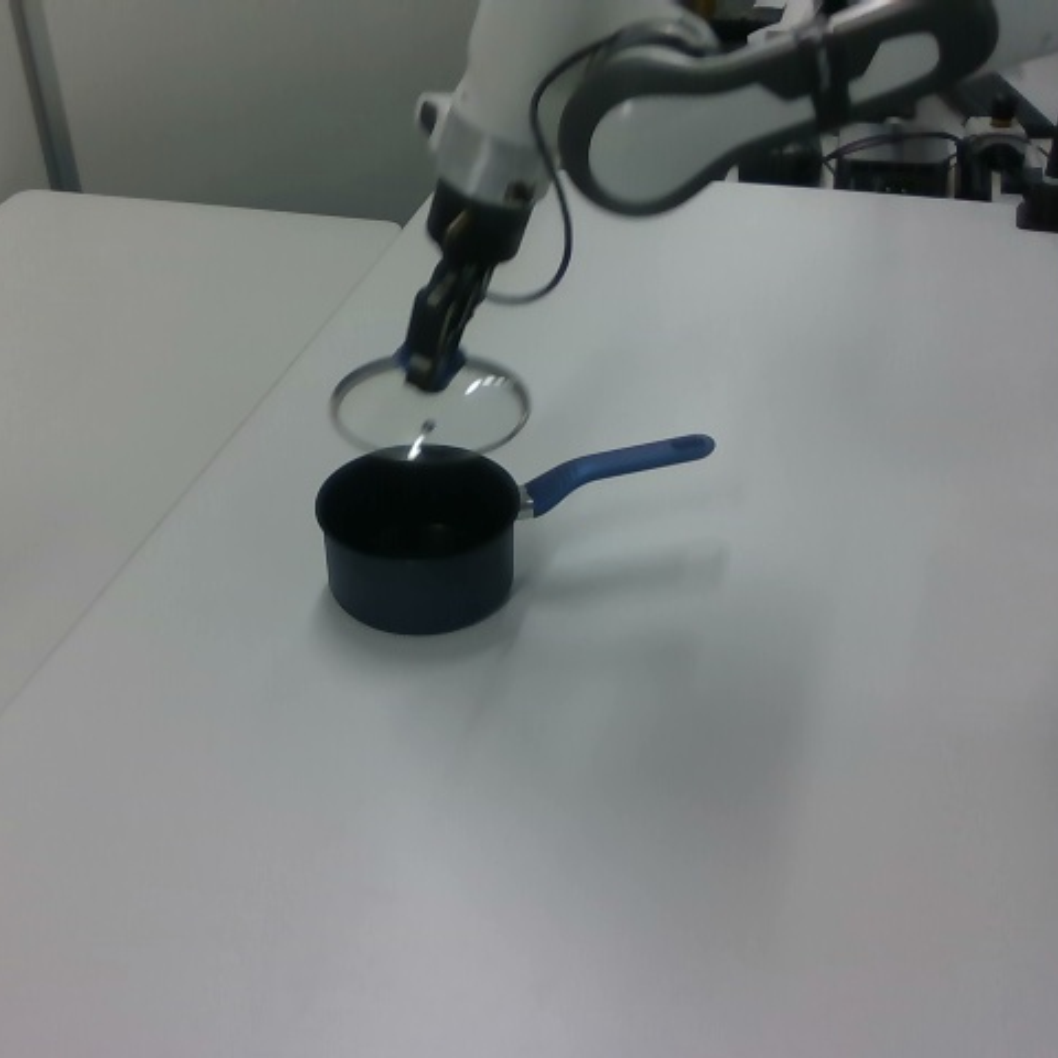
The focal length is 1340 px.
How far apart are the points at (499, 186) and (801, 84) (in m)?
0.23
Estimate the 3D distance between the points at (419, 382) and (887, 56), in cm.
41.9
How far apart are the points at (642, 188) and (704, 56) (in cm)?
10.6
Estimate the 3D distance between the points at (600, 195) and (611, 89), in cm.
6.6
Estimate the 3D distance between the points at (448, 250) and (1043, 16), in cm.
40.9
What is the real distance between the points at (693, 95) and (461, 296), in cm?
26.9
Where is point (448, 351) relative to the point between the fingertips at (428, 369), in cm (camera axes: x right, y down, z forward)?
1.7, -1.7, 1.6
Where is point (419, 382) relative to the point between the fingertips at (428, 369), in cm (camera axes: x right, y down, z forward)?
-0.9, 1.5, -3.9
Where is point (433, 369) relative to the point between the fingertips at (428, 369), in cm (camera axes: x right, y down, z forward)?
0.2, 0.5, -4.3
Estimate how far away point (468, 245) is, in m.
0.99
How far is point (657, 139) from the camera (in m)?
0.82
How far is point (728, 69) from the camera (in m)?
0.81
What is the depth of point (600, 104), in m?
0.82
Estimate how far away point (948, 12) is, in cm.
77.1
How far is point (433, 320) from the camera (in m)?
1.00
